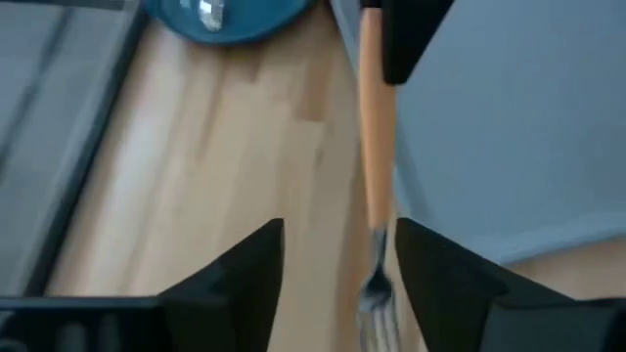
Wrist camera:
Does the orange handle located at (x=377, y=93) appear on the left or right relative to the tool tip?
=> Confirmed: right.
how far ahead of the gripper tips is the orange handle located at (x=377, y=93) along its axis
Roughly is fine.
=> Roughly 0.07 m ahead of the tips.
